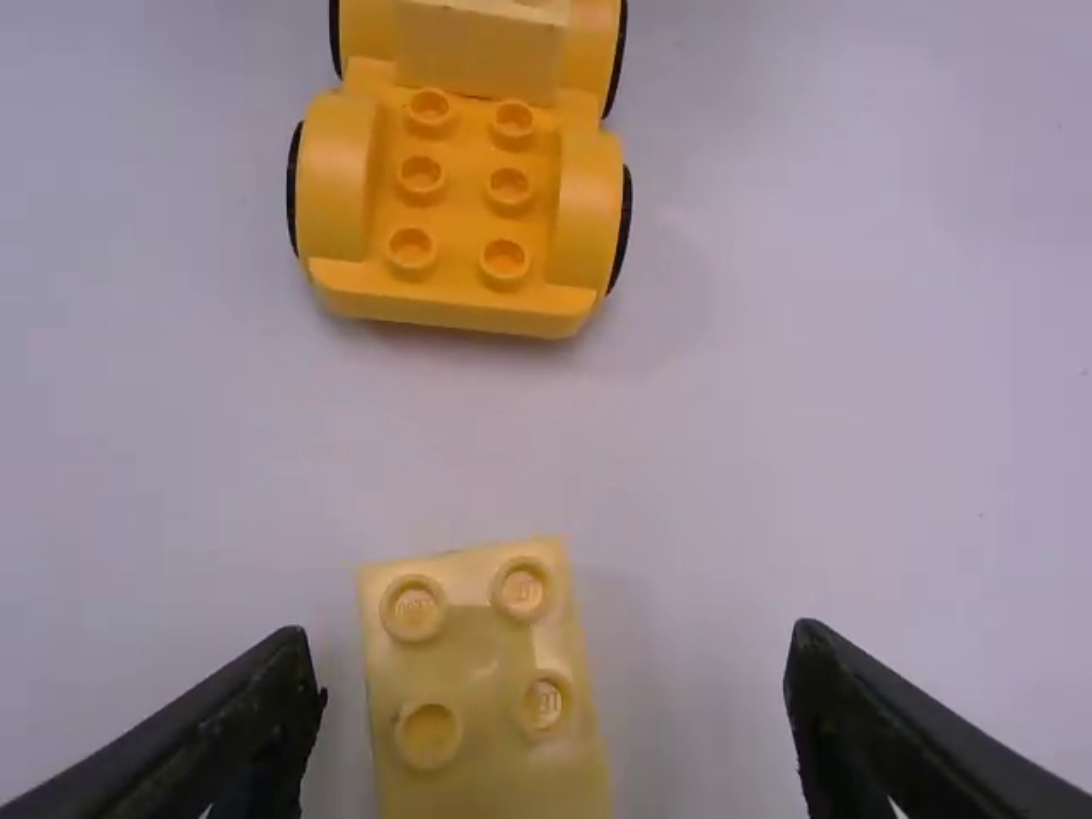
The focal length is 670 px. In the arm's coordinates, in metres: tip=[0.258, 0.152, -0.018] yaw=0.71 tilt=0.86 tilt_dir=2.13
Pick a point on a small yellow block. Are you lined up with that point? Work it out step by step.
Small yellow block: at (499, 50)
Spot straight below the gripper: (548, 664)
Offset right in the image ≈ -0.012 m
Offset up in the image ≈ 0.106 m
Image right, in the arm's axes = (cos(yaw), sin(yaw)) = (cos(0.71), sin(0.71)) = (0.758, 0.652)
Image up, in the arm's axes = (-sin(yaw), cos(yaw)) = (-0.652, 0.758)
Move = offset right * image right + offset up * image up = -0.012 * (0.758, 0.652) + 0.106 * (-0.652, 0.758) = (-0.078, 0.073) m
Target = tip + move = (0.258, 0.152) + (-0.078, 0.073) = (0.180, 0.225) m
Length of the move = sqrt((-0.078)^2 + 0.073^2) = 0.107 m
Lined up (within 0.02 m)? 0.107 >= 0.02, so no
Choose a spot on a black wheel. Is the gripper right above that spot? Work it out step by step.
Black wheel: at (627, 200)
Spot straight below the gripper: (548, 664)
Offset right in the image ≈ 0.014 m
Offset up in the image ≈ 0.080 m
Image right, in the arm's axes = (cos(yaw), sin(yaw)) = (cos(0.71), sin(0.71)) = (0.758, 0.652)
Image up, in the arm's axes = (-sin(yaw), cos(yaw)) = (-0.652, 0.758)
Move = offset right * image right + offset up * image up = 0.014 * (0.758, 0.652) + 0.080 * (-0.652, 0.758) = (-0.042, 0.070) m
Target = tip + move = (0.258, 0.152) + (-0.042, 0.070) = (0.216, 0.222) m
Length of the move = sqrt((-0.042)^2 + 0.070^2) = 0.082 m
Lined up (within 0.02 m)? 0.082 >= 0.02, so no
